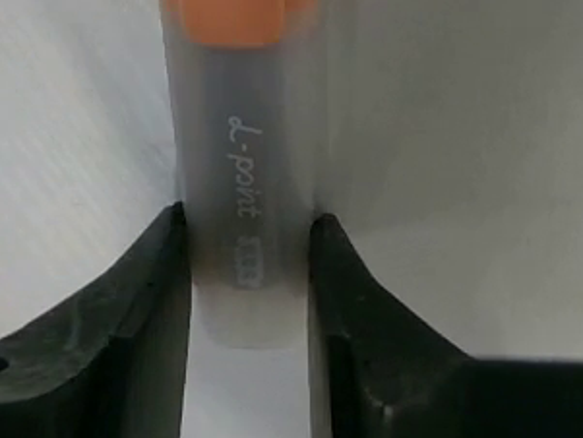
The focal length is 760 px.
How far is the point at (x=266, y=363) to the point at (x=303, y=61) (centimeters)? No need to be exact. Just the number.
9

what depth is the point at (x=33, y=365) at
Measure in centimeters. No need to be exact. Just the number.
8

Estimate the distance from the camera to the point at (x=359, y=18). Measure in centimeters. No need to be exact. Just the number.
12

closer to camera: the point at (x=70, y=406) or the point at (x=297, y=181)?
point at (x=70, y=406)

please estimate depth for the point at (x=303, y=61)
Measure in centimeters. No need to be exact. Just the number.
11

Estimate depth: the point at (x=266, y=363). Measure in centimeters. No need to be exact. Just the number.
18

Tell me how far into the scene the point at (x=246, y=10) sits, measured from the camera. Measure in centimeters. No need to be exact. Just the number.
10

